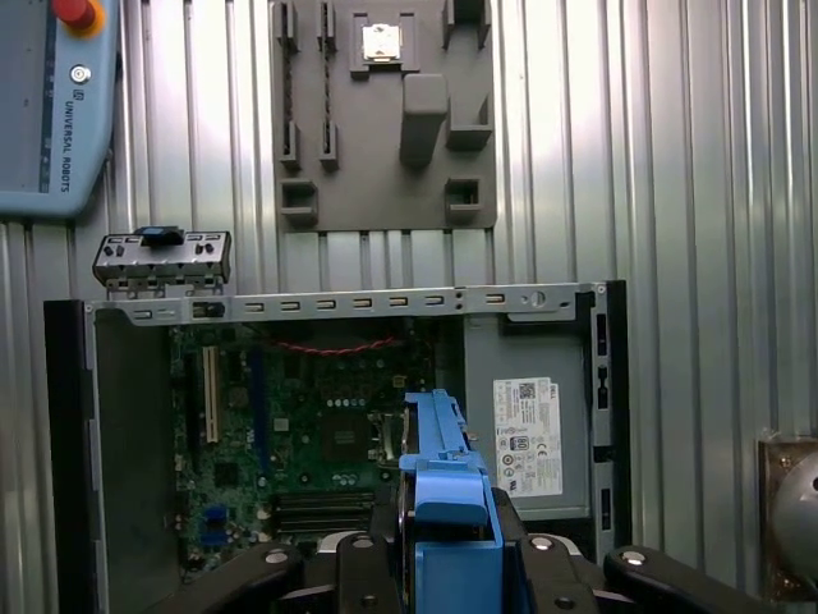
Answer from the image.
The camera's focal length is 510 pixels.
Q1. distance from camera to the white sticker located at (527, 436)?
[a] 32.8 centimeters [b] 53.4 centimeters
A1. a

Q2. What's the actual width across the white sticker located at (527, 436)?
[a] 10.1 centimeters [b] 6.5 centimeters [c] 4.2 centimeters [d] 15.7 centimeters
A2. c

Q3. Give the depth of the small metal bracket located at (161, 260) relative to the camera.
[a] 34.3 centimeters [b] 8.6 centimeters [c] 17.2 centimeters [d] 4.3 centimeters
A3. a

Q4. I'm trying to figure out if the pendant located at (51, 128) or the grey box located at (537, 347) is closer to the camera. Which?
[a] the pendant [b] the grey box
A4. b

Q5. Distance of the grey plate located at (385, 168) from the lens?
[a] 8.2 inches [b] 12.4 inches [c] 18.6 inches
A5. c

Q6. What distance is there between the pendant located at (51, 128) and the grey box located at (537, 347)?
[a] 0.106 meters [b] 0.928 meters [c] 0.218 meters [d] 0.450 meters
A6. d

